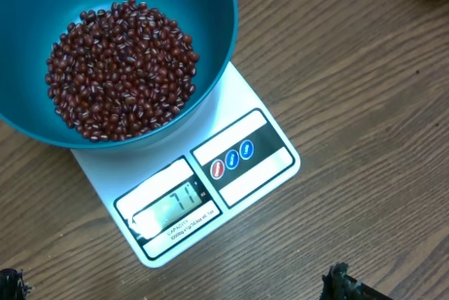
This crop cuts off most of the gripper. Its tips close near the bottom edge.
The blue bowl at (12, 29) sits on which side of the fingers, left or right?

Left.

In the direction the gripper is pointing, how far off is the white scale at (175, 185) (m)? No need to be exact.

Approximately 0.15 m.

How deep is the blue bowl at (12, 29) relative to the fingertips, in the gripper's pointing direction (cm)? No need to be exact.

Approximately 17 cm.

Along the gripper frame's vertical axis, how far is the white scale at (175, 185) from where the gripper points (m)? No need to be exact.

Down by 0.04 m.

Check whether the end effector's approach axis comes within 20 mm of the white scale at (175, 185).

No.

